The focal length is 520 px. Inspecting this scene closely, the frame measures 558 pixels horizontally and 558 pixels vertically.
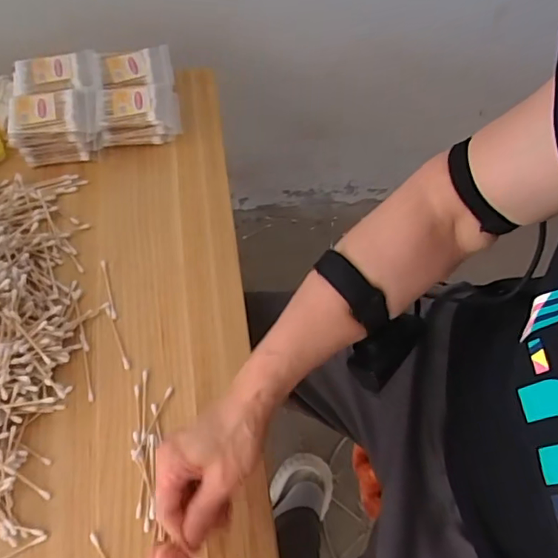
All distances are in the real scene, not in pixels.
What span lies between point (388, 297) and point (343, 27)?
1.305 feet

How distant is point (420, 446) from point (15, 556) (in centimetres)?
35.8

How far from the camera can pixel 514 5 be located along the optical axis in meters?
0.664

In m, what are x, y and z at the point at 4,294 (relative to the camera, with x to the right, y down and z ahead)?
(-0.247, 0.014, 0.471)

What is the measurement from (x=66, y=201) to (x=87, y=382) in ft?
0.658

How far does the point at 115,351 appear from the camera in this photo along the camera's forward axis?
1.641ft

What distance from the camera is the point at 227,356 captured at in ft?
1.679

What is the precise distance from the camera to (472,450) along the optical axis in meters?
0.439

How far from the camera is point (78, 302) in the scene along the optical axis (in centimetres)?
51.7

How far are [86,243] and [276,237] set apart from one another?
0.526 m

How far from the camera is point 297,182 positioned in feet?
3.134

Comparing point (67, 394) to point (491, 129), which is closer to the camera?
point (491, 129)

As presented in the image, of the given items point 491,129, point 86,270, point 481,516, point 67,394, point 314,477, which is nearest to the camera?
point 491,129

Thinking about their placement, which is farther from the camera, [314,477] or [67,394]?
[314,477]

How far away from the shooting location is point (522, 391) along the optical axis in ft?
0.969

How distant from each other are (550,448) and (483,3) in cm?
57.4

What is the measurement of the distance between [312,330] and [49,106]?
1.221 ft

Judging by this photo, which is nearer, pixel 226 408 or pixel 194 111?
pixel 226 408

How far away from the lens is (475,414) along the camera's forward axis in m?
0.453

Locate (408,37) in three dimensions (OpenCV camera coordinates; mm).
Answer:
(165, -308, 666)

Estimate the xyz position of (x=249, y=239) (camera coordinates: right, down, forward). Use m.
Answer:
(-0.058, -0.078, 1.033)

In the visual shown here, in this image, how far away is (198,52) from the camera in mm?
640

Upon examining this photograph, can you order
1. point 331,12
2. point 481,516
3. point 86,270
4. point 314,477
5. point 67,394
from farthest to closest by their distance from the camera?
point 314,477 → point 331,12 → point 86,270 → point 67,394 → point 481,516
